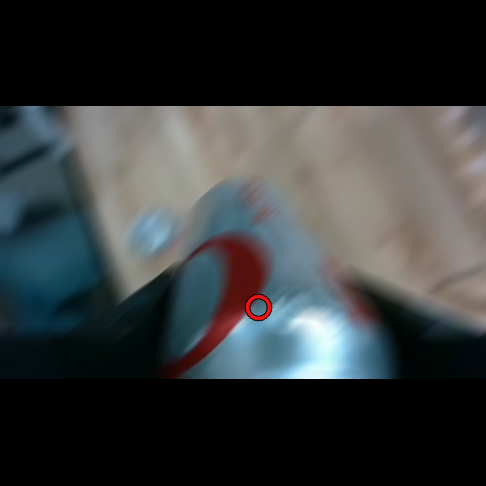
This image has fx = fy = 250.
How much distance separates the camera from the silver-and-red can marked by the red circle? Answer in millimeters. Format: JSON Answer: {"answer_mm": 61}
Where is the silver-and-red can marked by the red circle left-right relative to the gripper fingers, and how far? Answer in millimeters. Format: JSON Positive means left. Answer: {"left_mm": 6}
